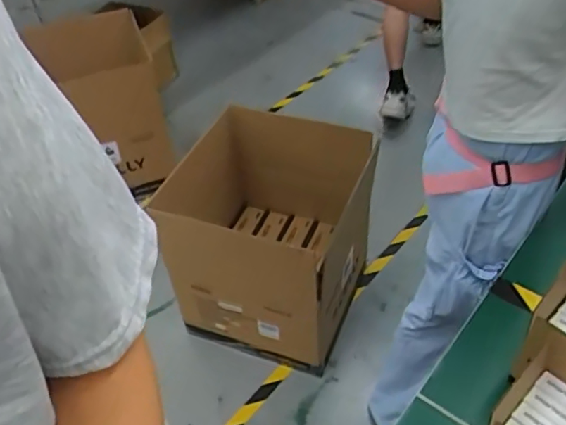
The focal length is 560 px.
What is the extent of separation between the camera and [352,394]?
1.547 metres

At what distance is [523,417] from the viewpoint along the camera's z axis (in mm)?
634

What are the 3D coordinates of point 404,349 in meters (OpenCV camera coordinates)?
(0.287, 0.324, 1.325)

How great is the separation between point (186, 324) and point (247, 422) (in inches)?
13.71

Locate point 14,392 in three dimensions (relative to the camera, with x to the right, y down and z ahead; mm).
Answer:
(-132, 88, 276)

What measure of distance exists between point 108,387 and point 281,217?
1615mm

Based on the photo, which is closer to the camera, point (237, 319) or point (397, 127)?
point (237, 319)

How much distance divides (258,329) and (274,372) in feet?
0.531

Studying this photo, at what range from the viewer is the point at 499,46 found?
77.2 cm

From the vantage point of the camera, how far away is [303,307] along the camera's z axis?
1.447 meters

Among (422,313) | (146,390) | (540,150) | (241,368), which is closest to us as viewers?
(146,390)

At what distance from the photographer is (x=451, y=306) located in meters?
1.076

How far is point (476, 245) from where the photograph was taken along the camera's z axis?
0.970m

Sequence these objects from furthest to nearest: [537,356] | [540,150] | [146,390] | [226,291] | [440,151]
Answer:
[226,291]
[440,151]
[540,150]
[537,356]
[146,390]

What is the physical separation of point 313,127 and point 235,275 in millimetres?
472

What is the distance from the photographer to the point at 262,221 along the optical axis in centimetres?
195.9

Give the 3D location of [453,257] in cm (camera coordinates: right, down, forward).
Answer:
(30.6, 8.0, 100.7)

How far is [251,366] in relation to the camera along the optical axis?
168.9 centimetres

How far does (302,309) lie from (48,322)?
1191 mm

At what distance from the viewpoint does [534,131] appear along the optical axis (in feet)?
2.685

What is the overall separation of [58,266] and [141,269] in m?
0.086

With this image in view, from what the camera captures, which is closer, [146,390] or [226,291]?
[146,390]

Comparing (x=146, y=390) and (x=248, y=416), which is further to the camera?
(x=248, y=416)
